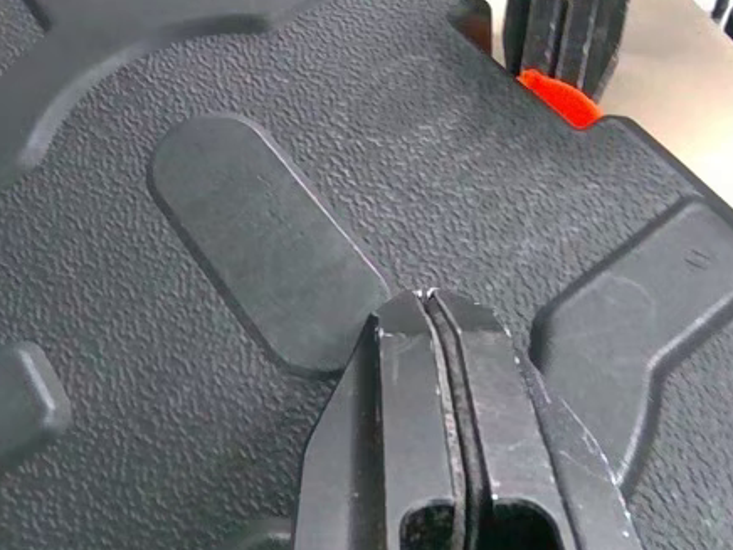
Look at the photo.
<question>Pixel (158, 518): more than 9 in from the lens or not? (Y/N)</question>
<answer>N</answer>
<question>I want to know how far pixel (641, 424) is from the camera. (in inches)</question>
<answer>4.1 in</answer>
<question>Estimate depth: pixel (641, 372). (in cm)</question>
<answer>11.0 cm</answer>
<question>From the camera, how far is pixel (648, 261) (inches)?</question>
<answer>4.8 in</answer>
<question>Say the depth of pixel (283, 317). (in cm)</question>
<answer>11.8 cm</answer>
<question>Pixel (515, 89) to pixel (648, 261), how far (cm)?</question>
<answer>4.9 cm</answer>
